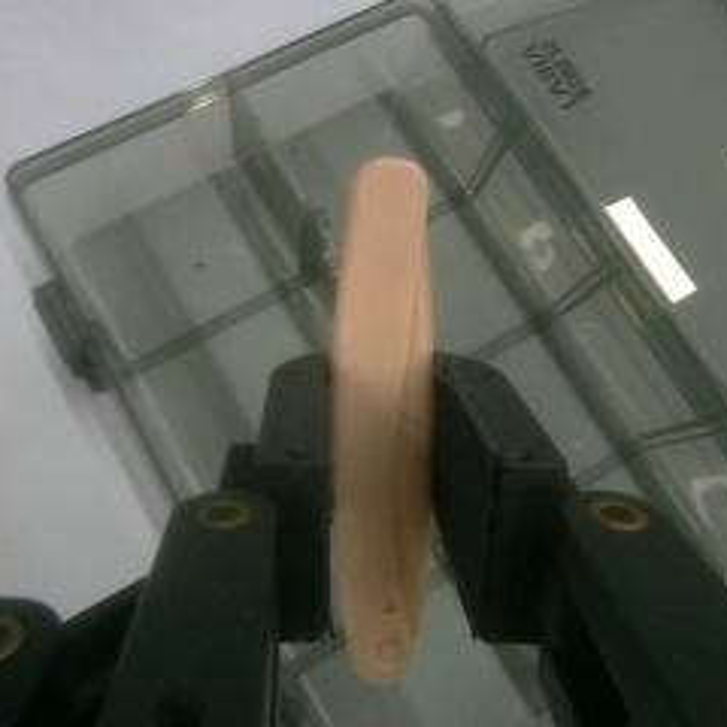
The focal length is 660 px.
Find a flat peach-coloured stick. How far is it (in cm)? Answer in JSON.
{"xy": [383, 286], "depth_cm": 8.2}
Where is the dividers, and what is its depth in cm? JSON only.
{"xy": [286, 286], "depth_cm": 20.5}
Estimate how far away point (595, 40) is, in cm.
23.9
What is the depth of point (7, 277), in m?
0.201
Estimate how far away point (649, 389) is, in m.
0.191
